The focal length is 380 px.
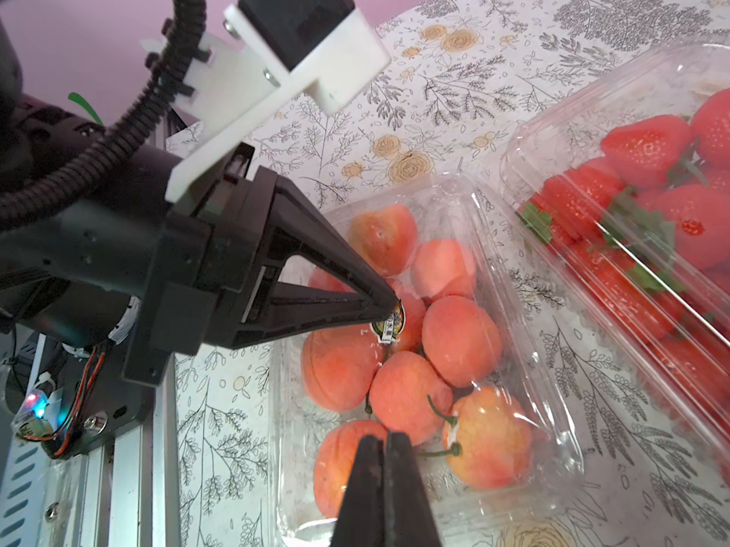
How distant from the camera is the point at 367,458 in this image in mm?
87

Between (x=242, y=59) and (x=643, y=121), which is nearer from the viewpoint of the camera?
(x=242, y=59)

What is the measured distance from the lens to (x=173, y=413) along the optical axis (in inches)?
11.47

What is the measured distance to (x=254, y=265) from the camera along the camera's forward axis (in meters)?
0.147

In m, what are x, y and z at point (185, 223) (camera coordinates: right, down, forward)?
(-0.059, -0.016, 0.128)

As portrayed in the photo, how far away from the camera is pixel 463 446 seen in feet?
0.590

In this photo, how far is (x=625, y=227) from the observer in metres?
0.183

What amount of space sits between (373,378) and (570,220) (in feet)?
0.437

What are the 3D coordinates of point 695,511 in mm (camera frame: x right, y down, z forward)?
(151, 101, 176)

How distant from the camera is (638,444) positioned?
19.4 centimetres

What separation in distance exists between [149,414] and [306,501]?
140 mm

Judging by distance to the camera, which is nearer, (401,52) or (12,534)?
(12,534)

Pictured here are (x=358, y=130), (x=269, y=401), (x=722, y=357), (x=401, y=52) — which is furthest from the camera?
(x=401, y=52)

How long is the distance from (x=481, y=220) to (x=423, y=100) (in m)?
0.162

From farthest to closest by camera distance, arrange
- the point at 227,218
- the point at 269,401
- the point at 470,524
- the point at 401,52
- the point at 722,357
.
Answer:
1. the point at 401,52
2. the point at 269,401
3. the point at 470,524
4. the point at 722,357
5. the point at 227,218

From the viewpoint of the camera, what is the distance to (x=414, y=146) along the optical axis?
35.1 cm

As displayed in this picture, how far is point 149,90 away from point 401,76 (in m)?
0.355

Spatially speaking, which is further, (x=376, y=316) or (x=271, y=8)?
(x=376, y=316)

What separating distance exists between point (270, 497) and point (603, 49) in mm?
438

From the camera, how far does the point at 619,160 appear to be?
0.203m

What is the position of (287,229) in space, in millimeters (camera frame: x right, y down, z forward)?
(-29, -16, 148)

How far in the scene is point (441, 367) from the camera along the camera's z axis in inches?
7.90

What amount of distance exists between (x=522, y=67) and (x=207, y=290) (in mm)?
364
